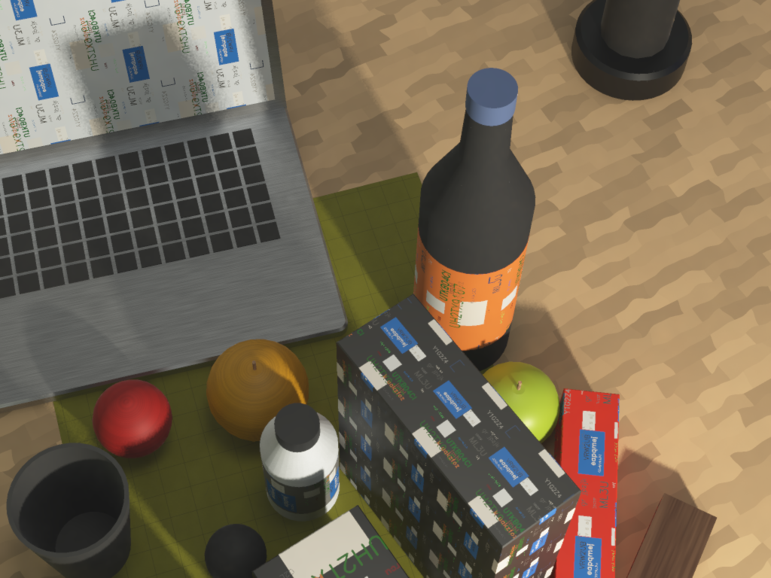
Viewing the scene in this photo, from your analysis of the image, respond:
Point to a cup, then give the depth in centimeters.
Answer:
(73, 510), 97.7 centimeters

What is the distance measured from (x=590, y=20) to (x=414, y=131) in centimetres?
18.1

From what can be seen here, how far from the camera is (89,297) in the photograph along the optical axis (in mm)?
1065

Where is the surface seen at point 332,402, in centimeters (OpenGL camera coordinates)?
(-4.0, -8.5, -103.7)

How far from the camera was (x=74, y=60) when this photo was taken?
3.548 feet

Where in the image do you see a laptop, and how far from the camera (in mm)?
[148, 195], 1113 mm

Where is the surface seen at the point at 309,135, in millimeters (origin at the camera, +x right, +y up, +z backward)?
(-64, 130, -1161)

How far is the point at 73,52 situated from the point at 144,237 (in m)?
0.154

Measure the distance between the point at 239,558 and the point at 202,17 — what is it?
1.399 ft

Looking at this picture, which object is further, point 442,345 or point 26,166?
point 26,166

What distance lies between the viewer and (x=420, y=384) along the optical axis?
0.824 metres

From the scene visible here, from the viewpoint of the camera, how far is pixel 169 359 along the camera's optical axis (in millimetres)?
1039

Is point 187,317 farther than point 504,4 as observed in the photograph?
No

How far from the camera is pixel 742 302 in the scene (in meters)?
1.087

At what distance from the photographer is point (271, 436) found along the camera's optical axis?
3.030 ft

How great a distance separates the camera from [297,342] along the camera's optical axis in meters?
1.053

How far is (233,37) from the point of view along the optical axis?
3.621ft

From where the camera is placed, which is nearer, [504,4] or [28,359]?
[28,359]

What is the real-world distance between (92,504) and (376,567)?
8.96 inches
